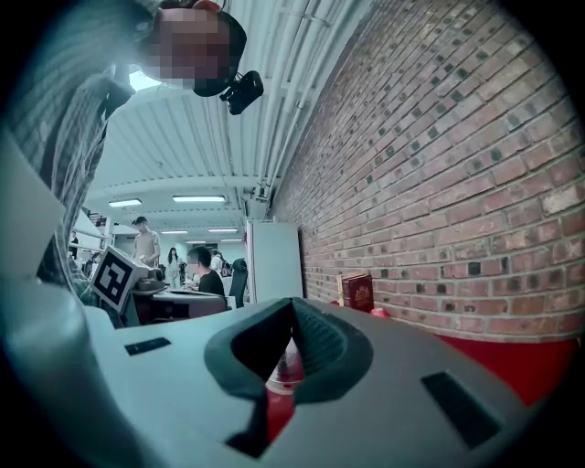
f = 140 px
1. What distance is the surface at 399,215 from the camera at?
Looks like 482 millimetres.
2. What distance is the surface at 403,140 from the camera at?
Looks like 411 millimetres.
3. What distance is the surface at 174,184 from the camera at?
Looks like 2247 millimetres.
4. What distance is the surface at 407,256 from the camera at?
Looks like 450 millimetres.
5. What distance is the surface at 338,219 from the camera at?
Looks like 899 millimetres.
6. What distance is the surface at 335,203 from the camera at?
Looks like 931 millimetres.
